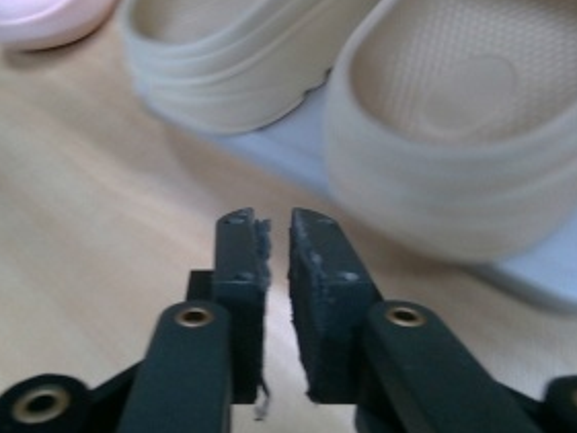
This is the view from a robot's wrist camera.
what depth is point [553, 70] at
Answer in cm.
15.7 centimetres, roughly.
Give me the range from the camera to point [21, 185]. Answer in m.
It's 0.229 metres away.
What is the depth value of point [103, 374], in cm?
The depth is 16.9 centimetres.
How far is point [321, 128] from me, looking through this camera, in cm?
It's about 20.3 centimetres away.
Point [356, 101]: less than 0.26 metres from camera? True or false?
true
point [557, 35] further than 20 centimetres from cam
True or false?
false
